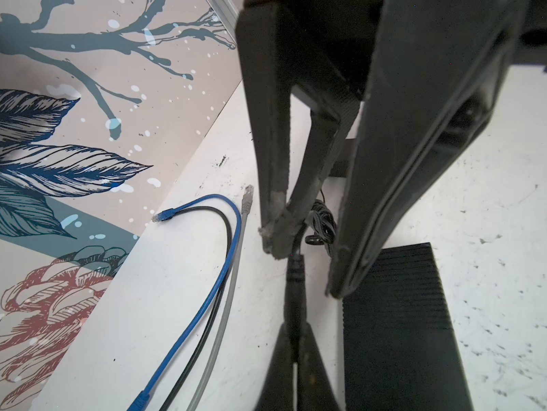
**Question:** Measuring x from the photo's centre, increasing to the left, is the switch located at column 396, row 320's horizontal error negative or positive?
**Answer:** negative

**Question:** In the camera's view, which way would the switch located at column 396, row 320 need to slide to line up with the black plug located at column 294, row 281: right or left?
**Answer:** left

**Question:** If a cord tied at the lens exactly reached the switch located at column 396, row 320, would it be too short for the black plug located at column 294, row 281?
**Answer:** no

